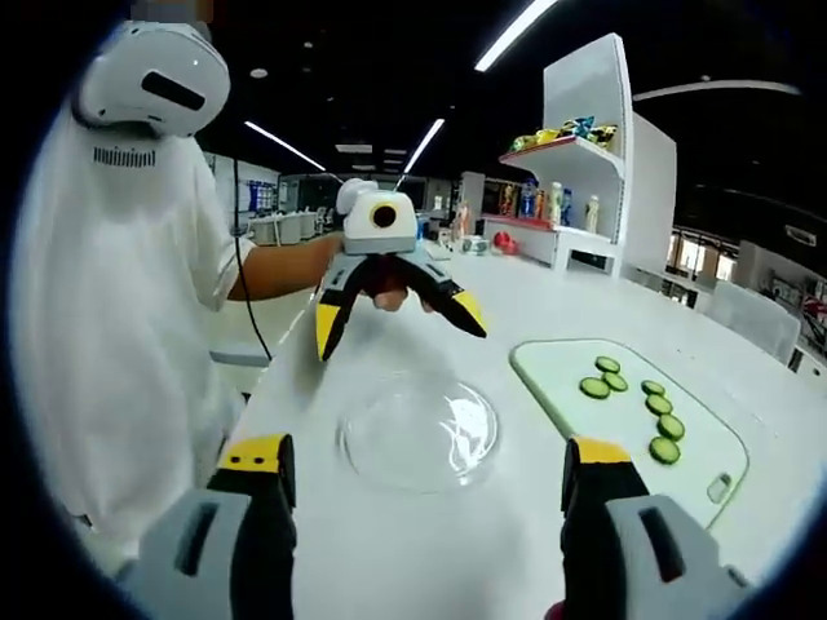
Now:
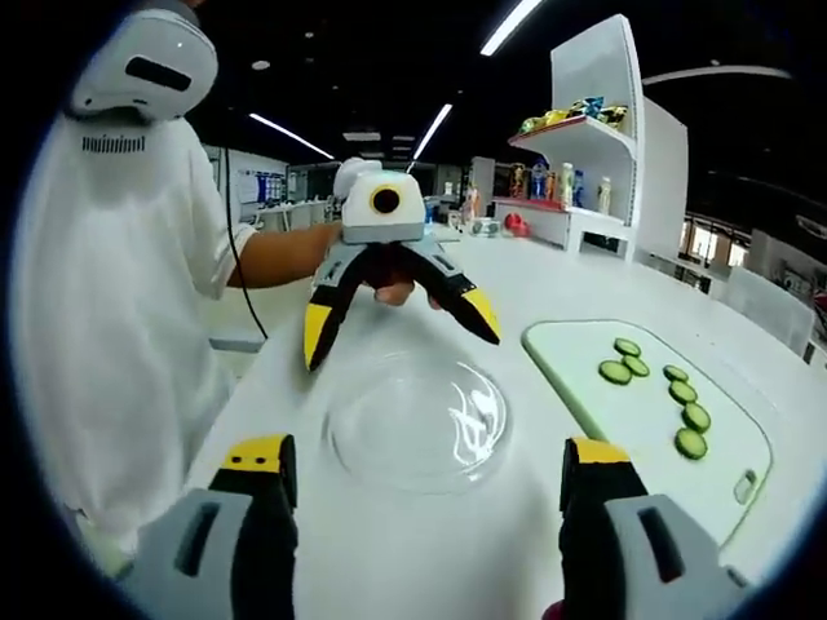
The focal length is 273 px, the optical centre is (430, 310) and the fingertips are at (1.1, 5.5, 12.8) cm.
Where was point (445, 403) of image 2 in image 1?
[439, 416]
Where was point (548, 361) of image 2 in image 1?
[534, 378]
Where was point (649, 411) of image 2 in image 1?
[626, 422]
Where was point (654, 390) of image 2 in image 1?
[631, 403]
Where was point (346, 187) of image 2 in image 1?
[348, 204]
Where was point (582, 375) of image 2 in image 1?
[564, 391]
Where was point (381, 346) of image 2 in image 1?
[378, 356]
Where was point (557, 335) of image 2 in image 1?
[543, 354]
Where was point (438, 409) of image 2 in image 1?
[433, 421]
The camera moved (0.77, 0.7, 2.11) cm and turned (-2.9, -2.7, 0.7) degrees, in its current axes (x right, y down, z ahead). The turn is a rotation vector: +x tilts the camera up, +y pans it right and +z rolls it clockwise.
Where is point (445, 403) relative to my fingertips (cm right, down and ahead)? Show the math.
In image 1: (439, 416)
Lens distortion: small
Without the rotation = (439, 416) rotated by (2.9, 2.7, -0.7) degrees = (453, 400)
Shift in x = 453 - 445 = 8 px, too small to triangulate
Estimated depth: about 17.4 cm
Right of the camera: about 1.0 cm
Down from the camera: about 6.2 cm
Offset = (right, down, depth) - fingertips = (1.0, 6.2, 17.4) - (1.1, 5.5, 12.8) = (-0.1, 0.7, 4.6) cm
Is that point where the fingertips would close? no
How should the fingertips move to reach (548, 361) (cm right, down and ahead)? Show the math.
In image 1: (534, 378)
Lens distortion: small
Without the rotation = (534, 378) rotated by (2.9, 2.7, -0.7) degrees = (548, 363)
Shift in y = 363 - 361 = 2 px, too small to triangulate
Estimated depth: about 21.5 cm
Right of the camera: about 10.1 cm
Down from the camera: about 4.3 cm
Offset = (right, down, depth) - fingertips = (10.1, 4.3, 21.5) - (1.1, 5.5, 12.8) = (9.0, -1.2, 8.7) cm
Is that point where the fingertips would close? no
